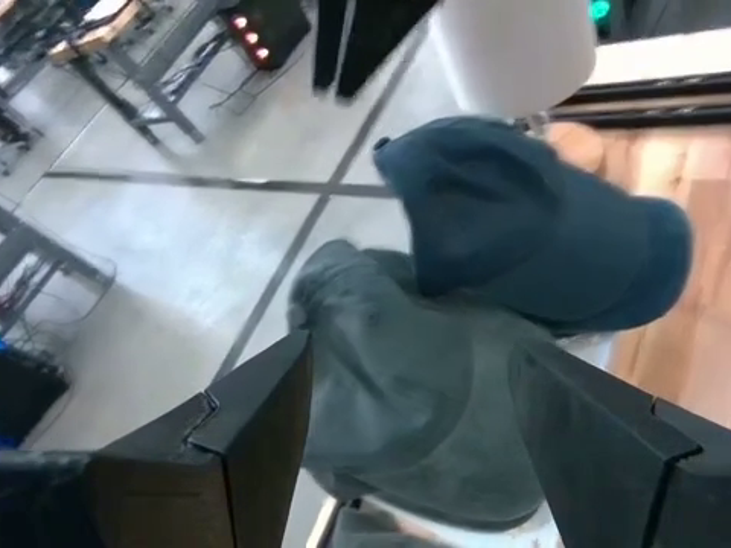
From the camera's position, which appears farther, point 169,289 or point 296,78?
point 296,78

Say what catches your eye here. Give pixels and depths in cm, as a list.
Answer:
- grey-green hat (411, 411): 31.0 cm

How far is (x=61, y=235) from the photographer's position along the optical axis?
3534 mm

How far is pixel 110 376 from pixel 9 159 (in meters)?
3.55

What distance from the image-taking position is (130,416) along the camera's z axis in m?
2.15

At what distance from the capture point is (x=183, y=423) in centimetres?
6.6

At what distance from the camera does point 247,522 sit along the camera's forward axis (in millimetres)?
67

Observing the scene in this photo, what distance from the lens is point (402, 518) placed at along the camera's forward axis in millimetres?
523

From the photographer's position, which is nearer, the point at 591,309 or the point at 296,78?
the point at 591,309

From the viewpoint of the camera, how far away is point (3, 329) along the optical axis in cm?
252.4

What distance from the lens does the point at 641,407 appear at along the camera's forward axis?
0.230ft

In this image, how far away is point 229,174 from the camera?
123.43 inches

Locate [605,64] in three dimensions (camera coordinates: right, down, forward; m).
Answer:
(0.378, -0.330, 0.770)

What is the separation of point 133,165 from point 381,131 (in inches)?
89.42

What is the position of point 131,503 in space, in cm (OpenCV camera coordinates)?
(-1.9, 1.9, 4.0)

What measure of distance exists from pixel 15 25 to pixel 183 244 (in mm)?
2847

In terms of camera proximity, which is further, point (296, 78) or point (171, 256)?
point (296, 78)

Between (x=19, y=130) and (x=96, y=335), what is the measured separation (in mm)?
3015
